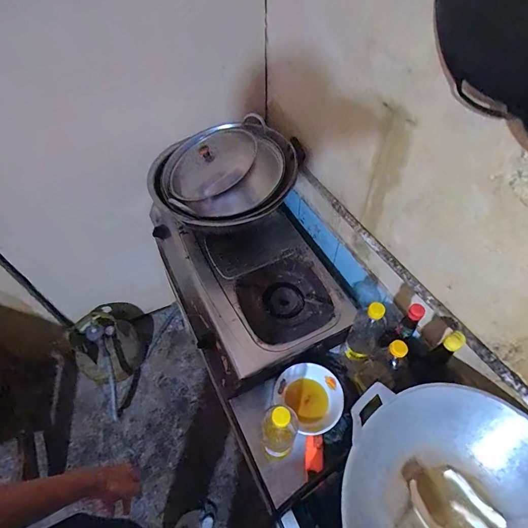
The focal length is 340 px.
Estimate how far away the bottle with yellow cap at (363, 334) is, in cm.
78.5
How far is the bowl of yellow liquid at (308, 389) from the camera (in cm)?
81.6
